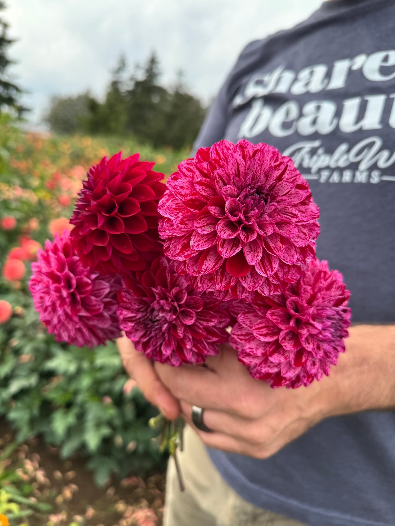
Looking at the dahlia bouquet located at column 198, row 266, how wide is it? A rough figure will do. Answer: 21 centimetres
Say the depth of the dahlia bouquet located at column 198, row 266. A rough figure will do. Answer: 28 centimetres
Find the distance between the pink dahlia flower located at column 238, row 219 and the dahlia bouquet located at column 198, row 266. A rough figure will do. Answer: 4 centimetres
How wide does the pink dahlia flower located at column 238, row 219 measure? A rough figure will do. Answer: 10 centimetres
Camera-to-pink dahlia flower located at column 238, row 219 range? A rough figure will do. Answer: 27 centimetres
